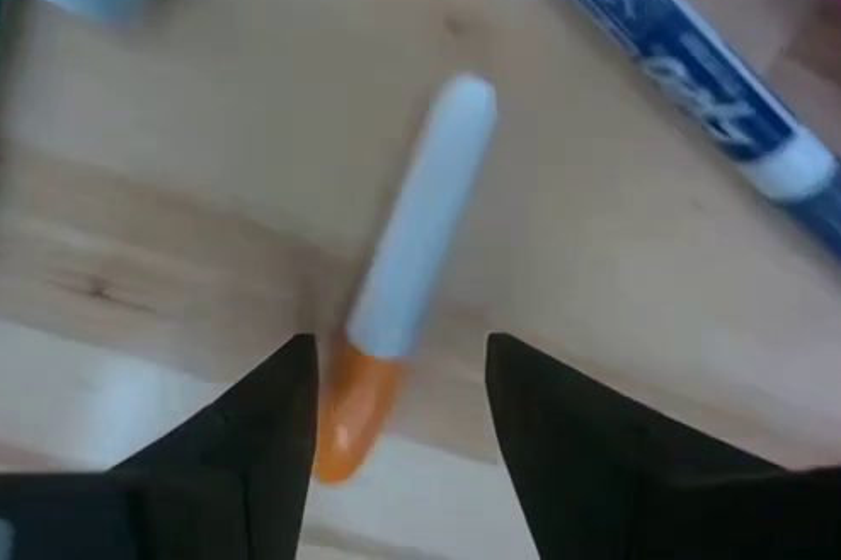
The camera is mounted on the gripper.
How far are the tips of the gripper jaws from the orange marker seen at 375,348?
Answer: 0.3 in.
